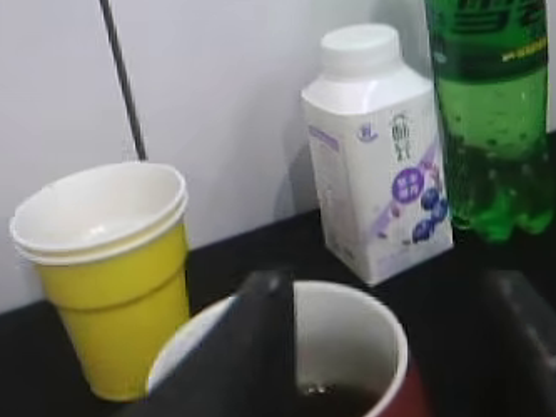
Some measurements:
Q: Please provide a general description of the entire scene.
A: Several drink containers stand on a dark surface in front of a pale wall or panel. They include nested yellow cups, a white carton with a screw cap and purple fruit artwork, and a green plastic bottle. In the foreground, blurred dark gripper fingers are near a cup with a white interior.
Q: In the actual world, the small white carton at (x=379, y=155) is how far from pixel (x=24, y=261)? Use a full sentence.
A: Going straight from the small white carton at (x=379, y=155) to pixel (x=24, y=261) covers 18.8 centimetres.
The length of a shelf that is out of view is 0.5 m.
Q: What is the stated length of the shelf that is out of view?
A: The stated length of the shelf is 0.5 m.
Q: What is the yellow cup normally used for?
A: It is normally used for holding a beverage for drinking.
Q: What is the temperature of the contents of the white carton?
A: The temperature of the carton's contents cannot be determined from the photo.
